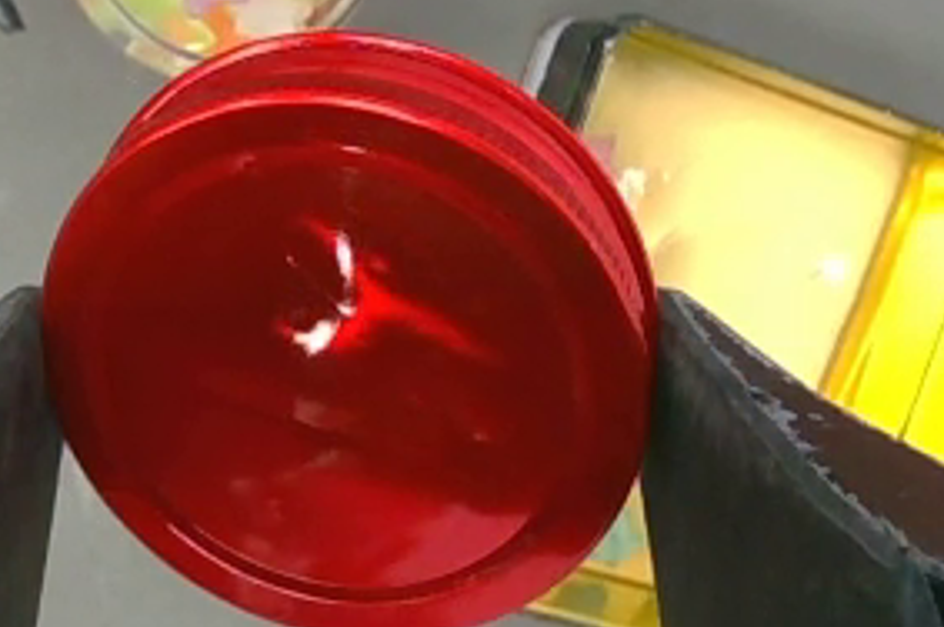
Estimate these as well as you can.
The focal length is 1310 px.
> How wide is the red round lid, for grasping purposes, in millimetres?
roughly 61mm
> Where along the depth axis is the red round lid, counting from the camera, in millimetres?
roughly 129mm
